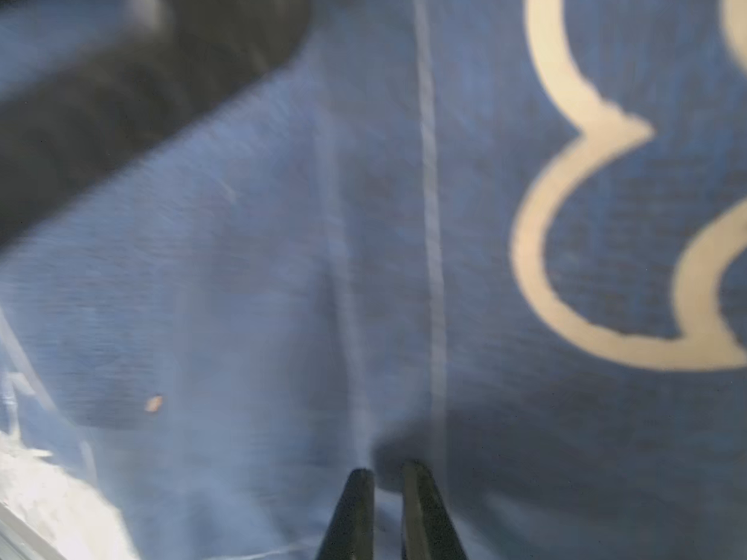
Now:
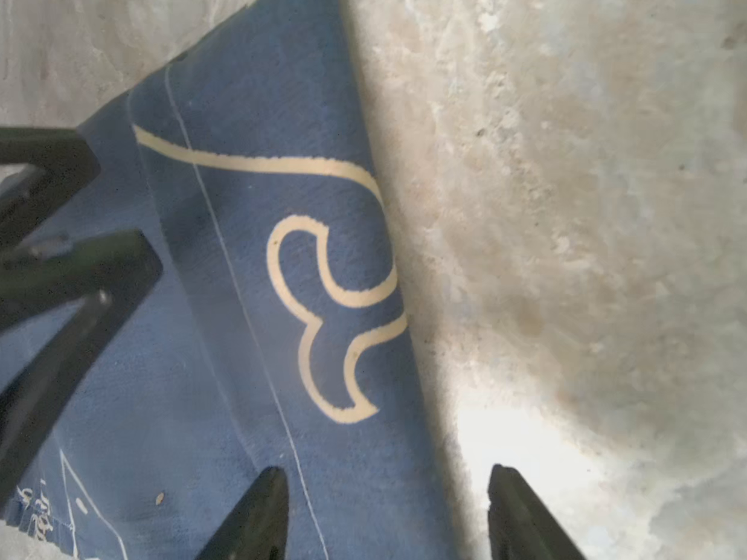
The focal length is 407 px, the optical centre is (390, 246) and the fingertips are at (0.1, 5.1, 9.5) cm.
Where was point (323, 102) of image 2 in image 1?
out of view
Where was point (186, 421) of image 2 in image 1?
[220, 290]
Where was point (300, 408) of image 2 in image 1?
[482, 299]
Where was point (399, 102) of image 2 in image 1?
out of view
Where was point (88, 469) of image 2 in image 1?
[38, 335]
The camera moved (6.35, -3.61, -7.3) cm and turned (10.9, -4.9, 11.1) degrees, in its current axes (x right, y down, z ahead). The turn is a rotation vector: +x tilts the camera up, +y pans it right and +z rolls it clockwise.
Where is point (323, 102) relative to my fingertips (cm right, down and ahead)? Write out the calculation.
Match in image 1: out of view, so can't triangulate
Depth ≈ 12.9 cm
Right of the camera ≈ -2.1 cm
Down from the camera ≈ -4.3 cm
Offset = (right, down, depth) - fingertips = (-2.1, -4.3, 12.9) - (0.1, 5.1, 9.5) = (-2.2, -9.4, 3.4) cm
If I closed now, would that point be between the fingertips? no
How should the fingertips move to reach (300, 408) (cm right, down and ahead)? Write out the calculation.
Match in image 1: (482, 299)
Lens distortion: small
Without the rotation = (482, 299) rotated by (-10.9, 4.9, -11.1) degrees = (541, 359)
Parallax in x = 541 - 300 = 241 px
Pixels from centre = 541 - 390 = 151 px
Depth = (focal length × move right - pixels from centre × move ahead) / parallax = (407 × 6.35 - 151 × (-7.3)) / 241 = (2584.45 - (-1102.3)) / 241 = 3686.75 / 241 = 15.3 cm
Right of the camera ≈ -3.4 cm
Down from the camera ≈ 5.7 cm
Offset = (right, down, depth) - fingertips = (-3.4, 5.7, 15.3) - (0.1, 5.1, 9.5) = (-3.5, 0.6, 5.8) cm
If I closed now, would that point be between the fingertips? no
